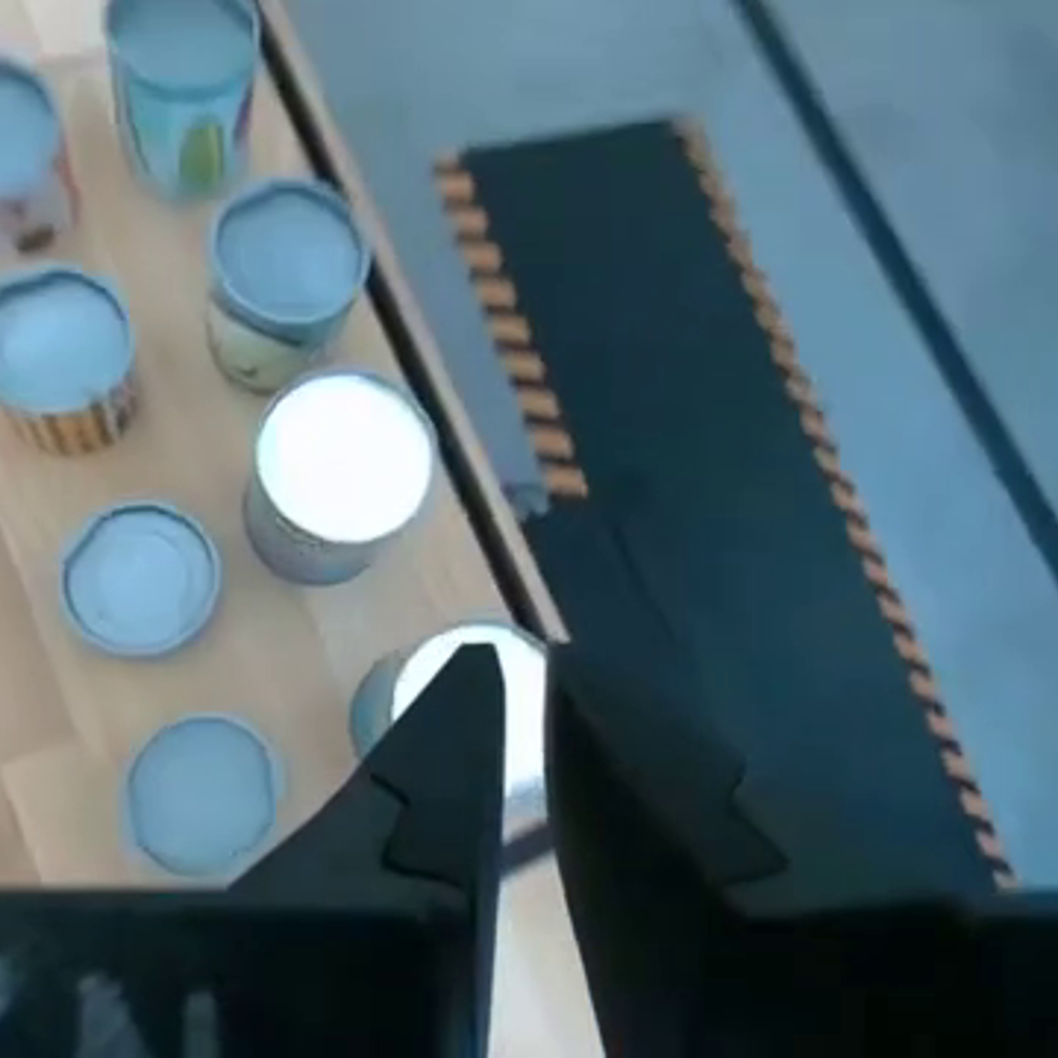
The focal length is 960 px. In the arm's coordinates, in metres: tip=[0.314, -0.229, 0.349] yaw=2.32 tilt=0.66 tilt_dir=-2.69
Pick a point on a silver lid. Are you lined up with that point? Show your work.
Silver lid: pixel (139, 586)
Spot straight below the gripper: (276, 754)
Gap right in the image ≈ -0.058 m
Gap up in the image ≈ 0.067 m
Image right, in the arm's axes = (cos(yaw), sin(yaw)) = (cos(2.32), sin(2.32)) = (-0.681, 0.732)
Image up, in the arm's axes = (-sin(yaw), cos(yaw)) = (-0.732, -0.681)
Move = gap right × image right + gap up × image up = -0.058 × (-0.681, 0.732) + 0.067 × (-0.732, -0.681) = (-0.010, -0.088) m
New position = tip + move = (0.314, -0.229) + (-0.010, -0.088) = (0.304, -0.317) m
Length of the move = √((-0.010)² + (-0.088)²) = 0.089 m
Lined up (within 0.02 m)? 0.089 ≥ 0.02, so no
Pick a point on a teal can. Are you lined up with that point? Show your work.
Teal can: pixel (186, 42)
Spot straight below the gripper: (276, 754)
Gap right in the image ≈ -0.055 m
Gap up in the image ≈ 0.286 m
Image right, in the arm's axes = (cos(yaw), sin(yaw)) = (cos(2.32), sin(2.32)) = (-0.681, 0.732)
Image up, in the arm's axes = (-sin(yaw), cos(yaw)) = (-0.732, -0.681)
Move = gap right × image right + gap up × image up = -0.055 × (-0.681, 0.732) + 0.286 × (-0.732, -0.681) = (-0.172, -0.235) m
New position = tip + move = (0.314, -0.229) + (-0.172, -0.235) = (0.142, -0.464) m
Length of the move = √((-0.172)² + (-0.235)²) = 0.291 m
Lined up (within 0.02 m)? 0.291 ≥ 0.02, so no
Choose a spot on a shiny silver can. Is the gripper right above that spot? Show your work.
Shiny silver can: pixel (342, 474)
Spot straight below the gripper: (276, 754)
Gap right in the image ≈ 0.013 m
Gap up in the image ≈ 0.098 m
Image right, in the arm's axes = (cos(yaw), sin(yaw)) = (cos(2.32), sin(2.32)) = (-0.681, 0.732)
Image up, in the arm's axes = (-sin(yaw), cos(yaw)) = (-0.732, -0.681)
Move = gap right × image right + gap up × image up = 0.013 × (-0.681, 0.732) + 0.098 × (-0.732, -0.681) = (-0.081, -0.057) m
New position = tip + move = (0.314, -0.229) + (-0.081, -0.057) = (0.233, -0.286) m
Length of the move = √((-0.081)² + (-0.057)²) = 0.099 m
Lined up (within 0.02 m)? 0.099 ≥ 0.02, so no
